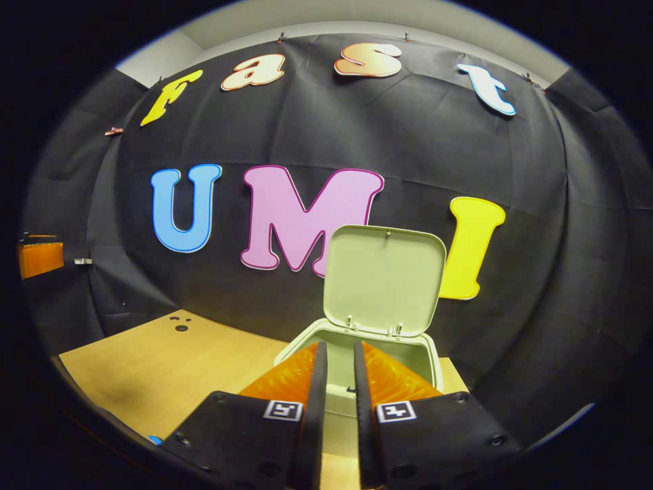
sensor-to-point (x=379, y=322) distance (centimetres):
35
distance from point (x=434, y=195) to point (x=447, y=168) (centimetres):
9
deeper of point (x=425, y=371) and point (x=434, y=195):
point (x=434, y=195)
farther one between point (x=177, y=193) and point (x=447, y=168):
point (x=177, y=193)
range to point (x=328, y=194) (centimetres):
50
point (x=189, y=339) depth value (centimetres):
58
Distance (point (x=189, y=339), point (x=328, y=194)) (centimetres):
71
